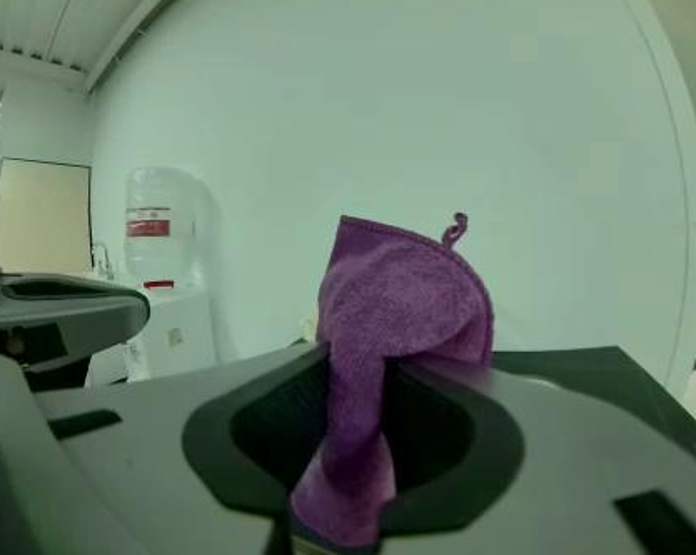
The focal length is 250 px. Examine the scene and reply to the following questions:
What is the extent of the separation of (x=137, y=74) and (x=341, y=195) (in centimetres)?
201.4

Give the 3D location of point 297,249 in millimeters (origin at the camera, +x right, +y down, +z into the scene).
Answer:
(-152, -83, 753)

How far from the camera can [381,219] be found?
2.055 ft

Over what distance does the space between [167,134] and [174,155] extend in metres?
0.17

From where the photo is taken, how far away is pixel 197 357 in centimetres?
94.1

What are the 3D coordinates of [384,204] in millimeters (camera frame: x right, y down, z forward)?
(94, -184, 615)

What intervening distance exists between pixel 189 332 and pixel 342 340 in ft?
3.34

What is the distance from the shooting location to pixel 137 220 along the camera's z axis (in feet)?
2.48

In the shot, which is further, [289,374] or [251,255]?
[251,255]

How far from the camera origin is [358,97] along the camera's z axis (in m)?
0.58

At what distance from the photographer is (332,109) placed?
0.61 meters

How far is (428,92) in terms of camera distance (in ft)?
1.65

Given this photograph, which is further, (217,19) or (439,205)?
(217,19)

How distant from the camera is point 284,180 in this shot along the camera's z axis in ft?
2.39

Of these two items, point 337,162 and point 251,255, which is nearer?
point 337,162

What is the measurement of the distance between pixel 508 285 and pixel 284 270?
62.5cm

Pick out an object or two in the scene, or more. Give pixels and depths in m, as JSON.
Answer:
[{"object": "cloth", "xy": [401, 295], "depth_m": 0.102}]

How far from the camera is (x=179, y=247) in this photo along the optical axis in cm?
89.5
